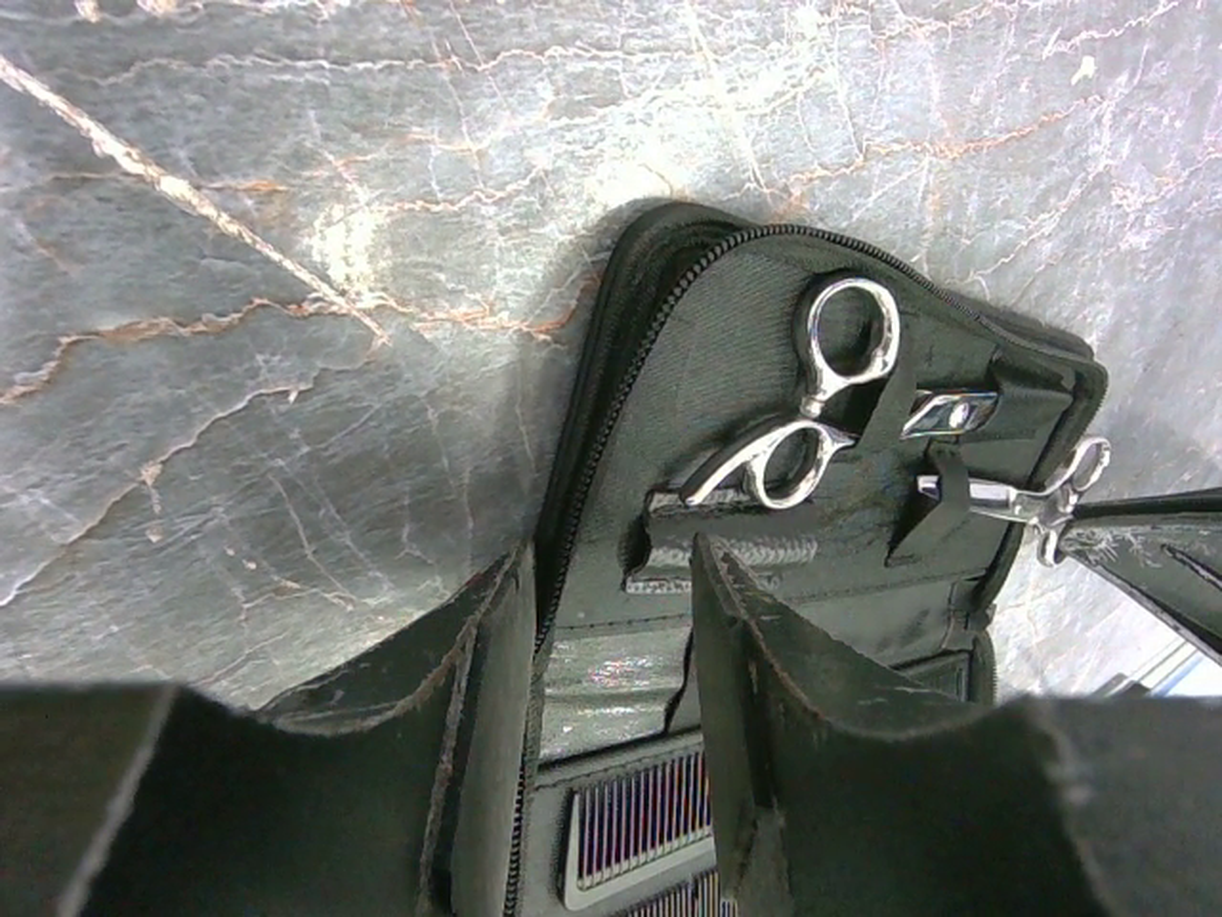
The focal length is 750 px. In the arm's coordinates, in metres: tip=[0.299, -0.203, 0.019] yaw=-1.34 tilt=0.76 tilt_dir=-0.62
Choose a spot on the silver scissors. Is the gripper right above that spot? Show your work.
Silver scissors: pixel (753, 449)
Going straight down, the gripper lands at: (591, 538)
Gap right in the image ~ 0.038 m
Gap up in the image ~ 0.014 m
Image right, in the arm's axes = (cos(yaw), sin(yaw)) = (cos(-1.34), sin(-1.34)) = (0.229, -0.973)
Image up, in the arm's axes = (-sin(yaw), cos(yaw)) = (0.973, 0.229)
Move = gap right * image right + gap up * image up = 0.038 * (0.229, -0.973) + 0.014 * (0.973, 0.229) = (0.022, -0.034) m
New position = tip + move = (0.299, -0.203) + (0.022, -0.034) = (0.321, -0.237) m
Distance to move = sqrt(0.022**2 + (-0.034)**2) = 0.040 m
Lined up (within 0.02 m)? 0.040 >= 0.02, so no
